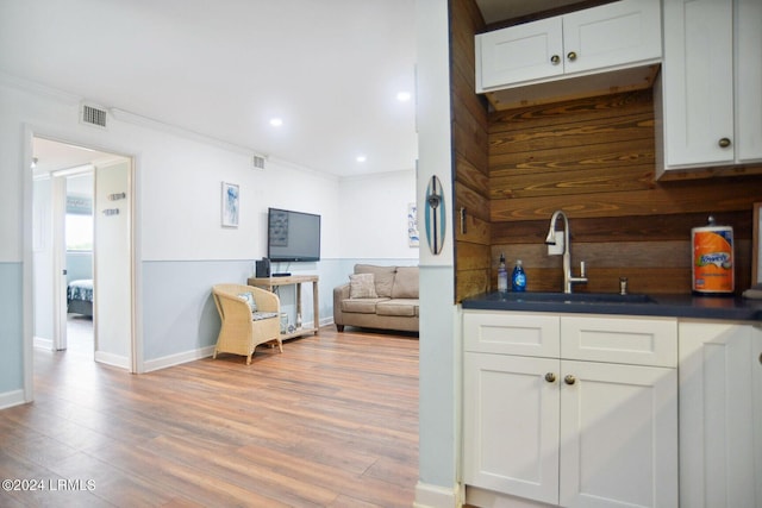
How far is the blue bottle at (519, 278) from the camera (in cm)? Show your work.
Edges: (518, 259), (519, 292)
True size ≈ 17.3 cm
Apparent size = sqrt((519 - 518)^2 + (292 - 259)^2) = 33 px
Focal length ≈ 380 px
Distance from the camera = focal length * true size / apparent size = 380 * 17.3 / 33 = 199.2 cm
